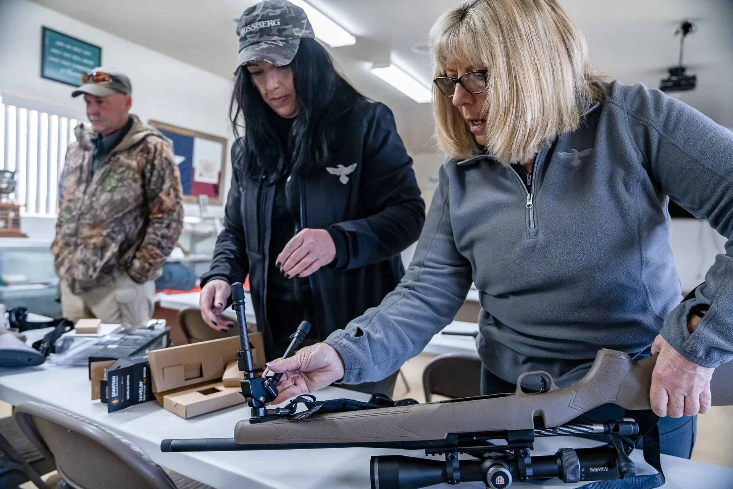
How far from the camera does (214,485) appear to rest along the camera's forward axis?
78cm

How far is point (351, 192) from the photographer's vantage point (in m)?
1.29

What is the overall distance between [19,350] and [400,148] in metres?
1.14

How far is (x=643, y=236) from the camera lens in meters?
0.80

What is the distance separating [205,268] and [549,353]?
3.67 m

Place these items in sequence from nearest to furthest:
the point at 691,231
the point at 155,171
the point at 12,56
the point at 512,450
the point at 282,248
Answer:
the point at 512,450
the point at 282,248
the point at 155,171
the point at 12,56
the point at 691,231

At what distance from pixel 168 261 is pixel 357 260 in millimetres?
2953

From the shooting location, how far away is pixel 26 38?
3518 millimetres

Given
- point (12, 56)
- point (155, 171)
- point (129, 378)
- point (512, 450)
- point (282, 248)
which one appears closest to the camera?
point (512, 450)

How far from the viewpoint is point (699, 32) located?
392 cm

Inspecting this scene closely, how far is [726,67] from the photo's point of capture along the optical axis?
4555mm

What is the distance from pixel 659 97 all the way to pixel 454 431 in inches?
24.6

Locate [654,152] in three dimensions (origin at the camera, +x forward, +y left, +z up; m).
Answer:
(0.76, -0.46, 0.15)

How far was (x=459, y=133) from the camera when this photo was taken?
99 centimetres

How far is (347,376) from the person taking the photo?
34.1 inches

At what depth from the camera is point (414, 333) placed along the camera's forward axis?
0.96m

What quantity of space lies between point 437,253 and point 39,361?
1.10 metres

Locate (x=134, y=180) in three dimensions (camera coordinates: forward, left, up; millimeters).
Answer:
(2234, 1087, 301)

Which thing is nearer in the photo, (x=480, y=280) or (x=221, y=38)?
(x=480, y=280)

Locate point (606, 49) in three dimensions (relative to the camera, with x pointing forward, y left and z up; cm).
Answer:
(420, -211, 171)

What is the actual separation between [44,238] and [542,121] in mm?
3981

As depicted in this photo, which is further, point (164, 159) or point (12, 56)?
point (12, 56)

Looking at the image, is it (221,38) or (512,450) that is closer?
(512,450)
